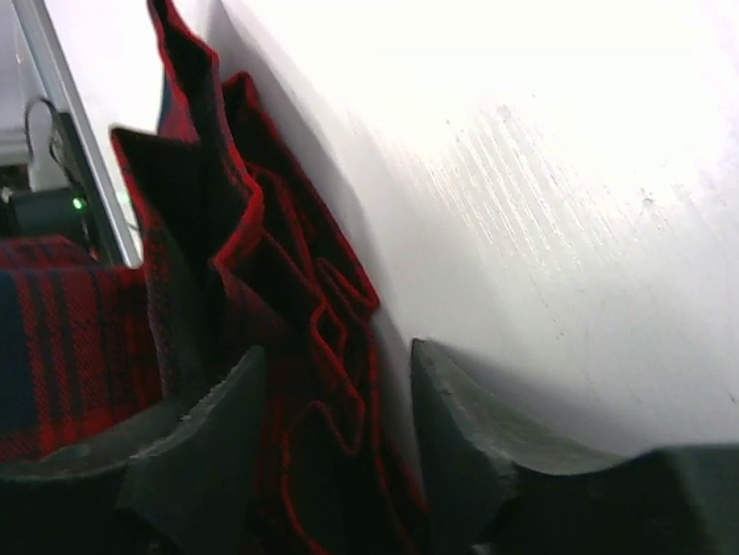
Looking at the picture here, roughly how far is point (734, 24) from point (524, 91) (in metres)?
0.033

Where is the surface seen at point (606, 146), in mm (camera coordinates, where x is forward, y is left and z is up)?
(90, -41, 22)

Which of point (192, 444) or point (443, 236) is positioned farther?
point (443, 236)

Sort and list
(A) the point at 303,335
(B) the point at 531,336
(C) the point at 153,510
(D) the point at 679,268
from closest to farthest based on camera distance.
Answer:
1. (C) the point at 153,510
2. (D) the point at 679,268
3. (B) the point at 531,336
4. (A) the point at 303,335

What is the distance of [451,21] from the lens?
0.109 metres

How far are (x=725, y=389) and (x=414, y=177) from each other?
7.6 cm

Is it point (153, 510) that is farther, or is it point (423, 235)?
point (423, 235)

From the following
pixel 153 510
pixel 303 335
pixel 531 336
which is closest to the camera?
pixel 153 510

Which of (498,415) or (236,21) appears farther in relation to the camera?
(236,21)

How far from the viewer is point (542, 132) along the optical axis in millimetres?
99

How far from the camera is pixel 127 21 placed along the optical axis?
0.257 metres

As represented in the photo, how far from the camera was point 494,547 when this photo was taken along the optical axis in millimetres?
63

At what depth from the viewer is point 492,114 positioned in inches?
4.17

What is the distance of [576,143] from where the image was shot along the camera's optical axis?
0.094 m

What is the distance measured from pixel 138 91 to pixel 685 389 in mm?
276

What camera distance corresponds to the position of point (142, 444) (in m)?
0.077

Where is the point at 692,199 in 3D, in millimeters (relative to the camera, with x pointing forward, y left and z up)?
(82, -50, 12)

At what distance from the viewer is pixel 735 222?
0.078 metres

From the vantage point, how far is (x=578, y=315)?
102 millimetres

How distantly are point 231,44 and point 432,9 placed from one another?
98 mm

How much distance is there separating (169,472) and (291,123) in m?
0.121

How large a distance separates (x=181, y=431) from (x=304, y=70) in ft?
0.363

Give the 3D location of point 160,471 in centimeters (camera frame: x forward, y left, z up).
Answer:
(6.9, 2.8, -2.6)
